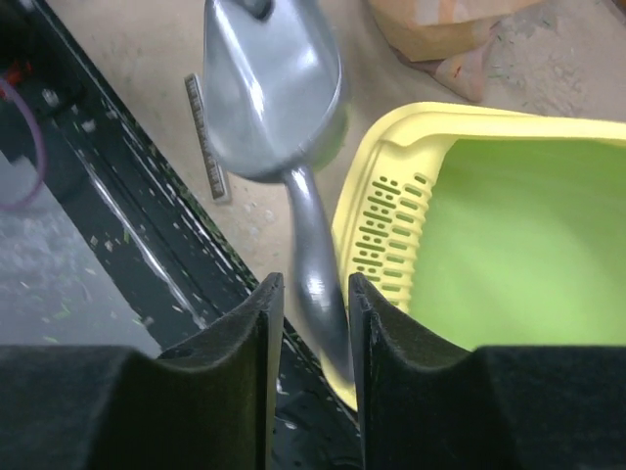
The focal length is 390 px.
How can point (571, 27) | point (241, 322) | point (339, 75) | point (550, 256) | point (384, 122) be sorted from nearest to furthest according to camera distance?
point (241, 322) → point (339, 75) → point (384, 122) → point (550, 256) → point (571, 27)

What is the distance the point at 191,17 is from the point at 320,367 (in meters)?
0.422

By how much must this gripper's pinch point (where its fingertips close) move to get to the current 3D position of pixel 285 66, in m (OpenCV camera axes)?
(-0.017, -0.108, 0.053)

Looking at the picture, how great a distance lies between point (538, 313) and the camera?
15.49 inches

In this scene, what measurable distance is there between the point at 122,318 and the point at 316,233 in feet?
1.061

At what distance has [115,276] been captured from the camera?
409mm

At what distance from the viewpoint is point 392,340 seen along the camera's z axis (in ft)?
0.273

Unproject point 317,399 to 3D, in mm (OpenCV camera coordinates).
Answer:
(-2, 164, 395)

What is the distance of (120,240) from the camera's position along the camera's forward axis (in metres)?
0.413

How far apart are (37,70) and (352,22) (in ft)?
1.193

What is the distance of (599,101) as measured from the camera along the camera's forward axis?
41.6 cm

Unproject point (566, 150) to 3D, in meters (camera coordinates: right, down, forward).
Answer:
(0.232, -0.084, 0.356)

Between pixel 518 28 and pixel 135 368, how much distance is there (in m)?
0.524

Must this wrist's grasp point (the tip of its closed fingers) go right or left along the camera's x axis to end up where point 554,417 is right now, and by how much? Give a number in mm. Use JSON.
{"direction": "right", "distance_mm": 21}

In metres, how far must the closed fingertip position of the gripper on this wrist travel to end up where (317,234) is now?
0.030

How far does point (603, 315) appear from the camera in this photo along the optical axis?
0.391 metres

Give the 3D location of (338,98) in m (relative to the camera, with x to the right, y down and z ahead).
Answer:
(0.010, -0.069, 0.188)

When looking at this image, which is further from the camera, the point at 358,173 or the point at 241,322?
the point at 358,173

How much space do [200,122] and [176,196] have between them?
0.085 m

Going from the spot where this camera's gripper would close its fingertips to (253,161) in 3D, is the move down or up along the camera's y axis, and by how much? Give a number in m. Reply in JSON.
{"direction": "up", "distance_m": 0.055}

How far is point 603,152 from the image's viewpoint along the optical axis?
0.341m

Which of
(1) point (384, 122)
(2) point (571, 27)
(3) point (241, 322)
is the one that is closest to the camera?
(3) point (241, 322)

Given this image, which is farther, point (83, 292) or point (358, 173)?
point (83, 292)

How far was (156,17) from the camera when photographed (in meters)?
0.444

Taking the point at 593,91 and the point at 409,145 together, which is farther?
the point at 593,91

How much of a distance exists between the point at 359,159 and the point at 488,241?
0.565 feet

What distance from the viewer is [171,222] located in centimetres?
41.7
